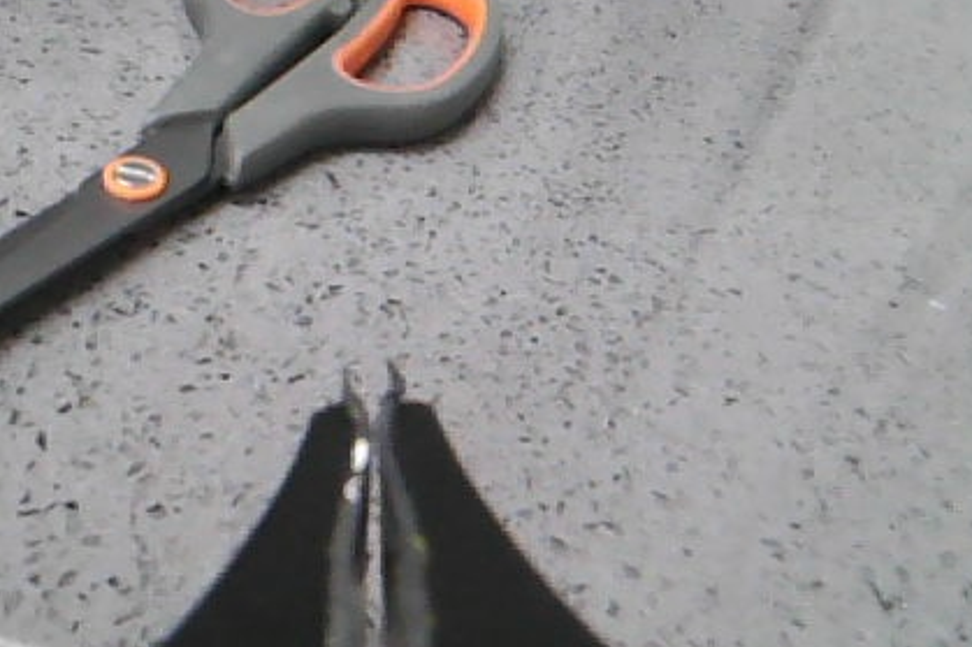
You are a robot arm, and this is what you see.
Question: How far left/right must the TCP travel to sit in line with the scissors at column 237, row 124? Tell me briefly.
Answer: Around 2.9 cm to the left.

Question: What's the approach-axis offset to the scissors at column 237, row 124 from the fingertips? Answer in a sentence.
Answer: I'd say 12.5 cm.

